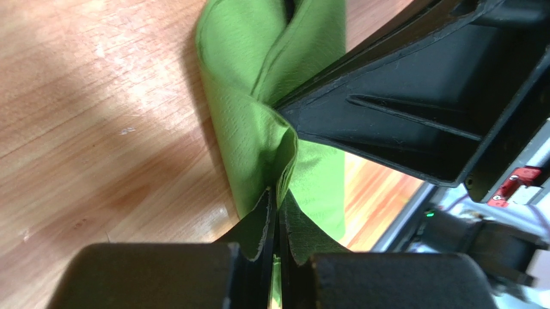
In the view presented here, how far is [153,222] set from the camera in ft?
0.366

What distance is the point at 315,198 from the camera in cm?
16.9

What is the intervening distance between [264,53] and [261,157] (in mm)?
44

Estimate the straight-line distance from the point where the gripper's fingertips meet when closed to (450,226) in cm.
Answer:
35.4

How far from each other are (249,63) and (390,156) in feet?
0.228

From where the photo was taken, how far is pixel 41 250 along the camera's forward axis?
0.087 m

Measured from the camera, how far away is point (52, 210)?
0.085 m

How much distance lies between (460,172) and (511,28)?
5.0cm

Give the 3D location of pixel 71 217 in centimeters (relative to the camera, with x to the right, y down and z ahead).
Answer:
(-6.7, 2.0, 8.9)

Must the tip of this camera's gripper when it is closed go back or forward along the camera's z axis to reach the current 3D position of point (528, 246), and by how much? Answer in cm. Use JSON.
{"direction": "forward", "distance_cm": 17.8}

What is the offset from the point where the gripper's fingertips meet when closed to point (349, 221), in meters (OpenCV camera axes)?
(0.065, 0.039, 0.104)

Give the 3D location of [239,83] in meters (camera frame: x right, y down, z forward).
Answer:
(-0.016, -0.029, 0.111)

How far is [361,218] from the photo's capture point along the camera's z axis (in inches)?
10.78

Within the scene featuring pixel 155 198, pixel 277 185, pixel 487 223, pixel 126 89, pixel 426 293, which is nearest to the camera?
pixel 426 293

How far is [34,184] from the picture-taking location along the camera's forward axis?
79 millimetres

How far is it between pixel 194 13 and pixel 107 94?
38 mm

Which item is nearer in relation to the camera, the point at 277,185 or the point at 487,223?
the point at 277,185

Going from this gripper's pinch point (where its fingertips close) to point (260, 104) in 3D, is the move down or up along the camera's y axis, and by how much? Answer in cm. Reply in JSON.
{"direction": "up", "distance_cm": 4.0}

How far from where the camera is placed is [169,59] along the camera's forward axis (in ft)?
0.300

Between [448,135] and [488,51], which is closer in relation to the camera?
[488,51]

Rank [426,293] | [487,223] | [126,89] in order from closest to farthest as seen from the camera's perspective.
[426,293]
[126,89]
[487,223]

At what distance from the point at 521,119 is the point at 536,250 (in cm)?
34.7

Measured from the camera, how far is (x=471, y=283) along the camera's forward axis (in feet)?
0.102

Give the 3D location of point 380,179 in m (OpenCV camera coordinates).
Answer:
(0.099, 0.022, 0.270)

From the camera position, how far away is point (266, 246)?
0.073 m

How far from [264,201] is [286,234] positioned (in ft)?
0.112

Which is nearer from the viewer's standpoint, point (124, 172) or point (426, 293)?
point (426, 293)
